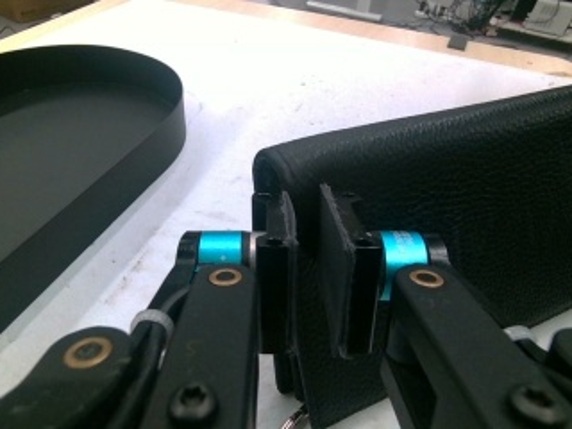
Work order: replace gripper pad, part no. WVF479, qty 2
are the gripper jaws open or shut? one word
Open
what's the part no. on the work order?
WVF479
Give the depth of point (383, 277) relative to the camera. In m, please.
0.078
how about point (252, 258), is it farther than 0.06 meters from the camera
Return a boolean.
True
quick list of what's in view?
black tray, black leather-look item, gripper, white-topped table
How far is the pouch seen at (479, 188) from where the picture was taken (m)?
0.123
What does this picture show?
A black two-jaw gripper is at a black leather-look item on a white-topped table, with a black round-ended tray to the left.
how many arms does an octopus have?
An octopus has eight arms.
Can you tell how far point (369, 31) is from the camera (m)?
0.456
